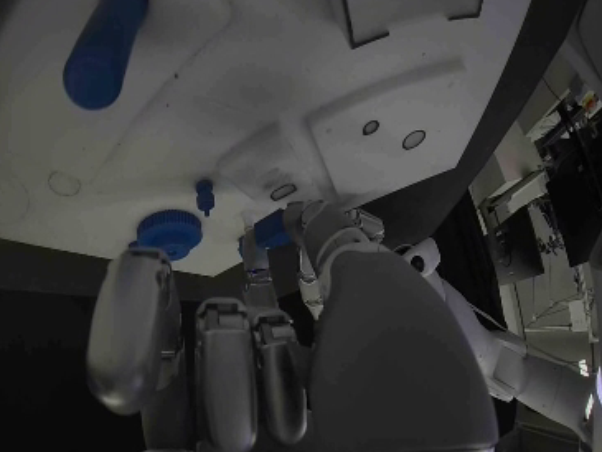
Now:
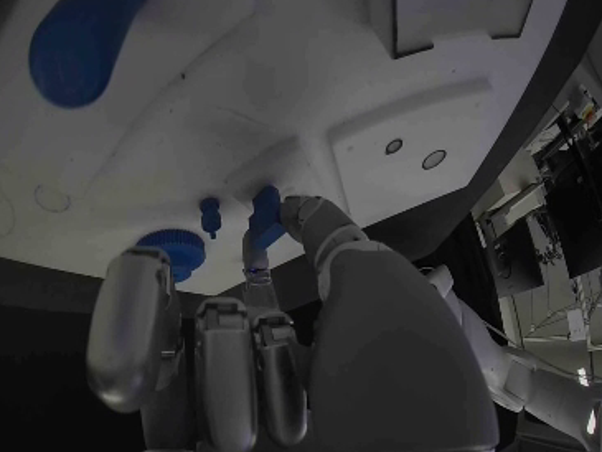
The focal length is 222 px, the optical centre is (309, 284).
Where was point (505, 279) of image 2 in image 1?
[506, 267]
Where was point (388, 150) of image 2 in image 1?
[365, 131]
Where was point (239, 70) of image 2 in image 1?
[223, 68]
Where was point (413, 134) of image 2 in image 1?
[387, 115]
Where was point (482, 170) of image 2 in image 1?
[469, 152]
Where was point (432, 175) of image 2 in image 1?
[415, 155]
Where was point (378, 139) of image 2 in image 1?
[354, 121]
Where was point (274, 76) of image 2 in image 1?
[253, 71]
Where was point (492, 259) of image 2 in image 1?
[493, 246]
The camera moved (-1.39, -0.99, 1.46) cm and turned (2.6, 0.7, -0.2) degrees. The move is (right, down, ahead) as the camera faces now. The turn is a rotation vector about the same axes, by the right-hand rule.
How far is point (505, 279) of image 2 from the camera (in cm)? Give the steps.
Same point in image 1: (506, 267)
Lens distortion: too large to triangulate
Depth by eye ≈ 115.3 cm
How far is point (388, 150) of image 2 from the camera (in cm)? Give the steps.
Same point in image 1: (365, 131)
Lens distortion: too large to triangulate
Depth by eye ≈ 13.4 cm
